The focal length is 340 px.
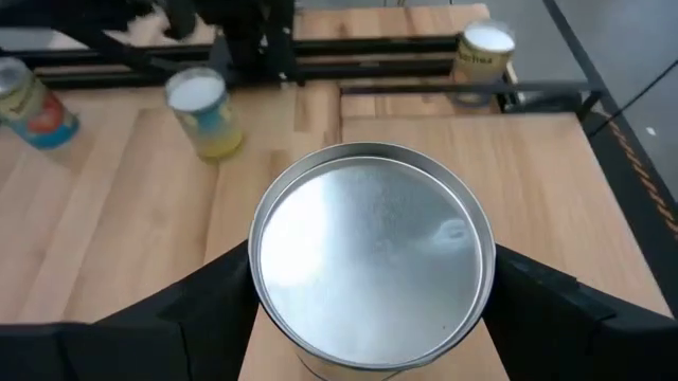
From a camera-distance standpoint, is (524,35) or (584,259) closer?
(584,259)

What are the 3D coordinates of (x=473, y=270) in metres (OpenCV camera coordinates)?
(0.038, 0.021, 0.095)

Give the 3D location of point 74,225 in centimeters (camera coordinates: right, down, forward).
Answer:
(-31.3, 3.9, 40.9)

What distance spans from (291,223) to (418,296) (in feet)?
0.135

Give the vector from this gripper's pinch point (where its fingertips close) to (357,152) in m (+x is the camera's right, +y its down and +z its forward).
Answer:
(-0.004, -0.032, 0.004)

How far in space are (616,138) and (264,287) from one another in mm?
1919

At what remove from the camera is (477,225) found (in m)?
0.101

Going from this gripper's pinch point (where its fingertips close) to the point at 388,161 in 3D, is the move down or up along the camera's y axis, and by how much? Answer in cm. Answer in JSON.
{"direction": "up", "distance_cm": 2.9}

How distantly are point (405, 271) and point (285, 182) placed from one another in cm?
4.4

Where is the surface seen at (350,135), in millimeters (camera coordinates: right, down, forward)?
(10, -46, 280)

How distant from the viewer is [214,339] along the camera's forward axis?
72 mm

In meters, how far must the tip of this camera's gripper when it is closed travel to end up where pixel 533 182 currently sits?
0.199

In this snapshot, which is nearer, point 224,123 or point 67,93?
point 224,123

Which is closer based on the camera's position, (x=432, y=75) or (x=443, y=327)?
(x=443, y=327)

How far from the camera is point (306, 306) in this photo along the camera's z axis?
9.0cm

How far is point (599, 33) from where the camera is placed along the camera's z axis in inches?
74.42

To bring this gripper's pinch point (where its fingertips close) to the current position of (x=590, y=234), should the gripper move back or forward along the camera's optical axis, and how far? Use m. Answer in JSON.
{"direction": "forward", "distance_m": 0.123}

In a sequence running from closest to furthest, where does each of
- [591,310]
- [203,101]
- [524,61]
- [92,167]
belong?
[591,310]
[203,101]
[92,167]
[524,61]

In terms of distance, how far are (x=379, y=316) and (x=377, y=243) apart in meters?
0.020

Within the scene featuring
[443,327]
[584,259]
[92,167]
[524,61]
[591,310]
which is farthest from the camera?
[524,61]

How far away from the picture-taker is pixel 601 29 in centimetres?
190.6

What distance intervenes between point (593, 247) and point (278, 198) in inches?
8.95

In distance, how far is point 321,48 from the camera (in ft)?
1.754

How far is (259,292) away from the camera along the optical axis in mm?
87

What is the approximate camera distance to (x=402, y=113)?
485mm

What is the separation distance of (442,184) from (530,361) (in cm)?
5.3

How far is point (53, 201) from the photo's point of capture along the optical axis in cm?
42.7
